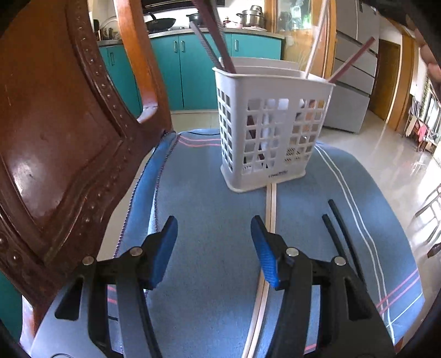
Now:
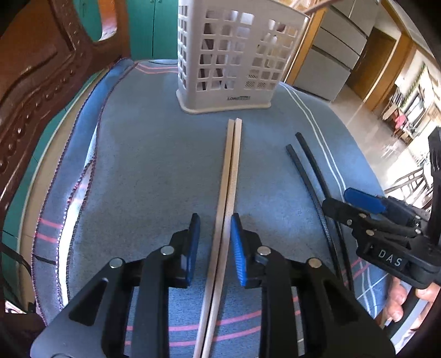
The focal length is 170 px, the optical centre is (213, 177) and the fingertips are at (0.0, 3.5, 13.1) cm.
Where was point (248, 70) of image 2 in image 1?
[286, 149]
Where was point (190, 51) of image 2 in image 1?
[235, 141]
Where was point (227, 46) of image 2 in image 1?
[267, 133]
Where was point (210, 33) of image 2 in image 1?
[253, 124]
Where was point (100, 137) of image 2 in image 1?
[159, 218]
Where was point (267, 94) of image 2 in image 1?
[302, 165]
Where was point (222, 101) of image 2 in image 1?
[264, 179]
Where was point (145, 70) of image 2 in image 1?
[188, 144]
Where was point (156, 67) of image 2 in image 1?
[198, 139]
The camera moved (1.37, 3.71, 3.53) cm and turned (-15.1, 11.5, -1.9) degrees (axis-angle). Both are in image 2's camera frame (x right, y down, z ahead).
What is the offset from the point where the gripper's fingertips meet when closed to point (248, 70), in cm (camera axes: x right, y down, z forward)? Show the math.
In image 1: (286, 149)
Lens distortion: too large to triangulate
Depth ≈ 16.3 cm
Right of the camera ≈ 4.0 cm
Down from the camera ≈ -12.3 cm
From the fingertips = (right, down, depth) − fingertips = (4.0, -12.3, 16.3) − (0.0, 3.5, 13.1) = (4.0, -15.8, 3.2) cm
Between the fingers? no
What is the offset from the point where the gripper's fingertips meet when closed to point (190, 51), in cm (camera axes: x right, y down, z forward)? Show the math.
In image 1: (235, 141)
Lens distortion: too large to triangulate
Depth ≈ 12.8 cm
Right of the camera ≈ -2.2 cm
Down from the camera ≈ -12.1 cm
From the fingertips = (right, down, depth) − fingertips = (-2.2, -12.1, 12.8) − (0.0, 3.5, 13.1) = (-2.2, -15.6, -0.3) cm
Between the fingers? no
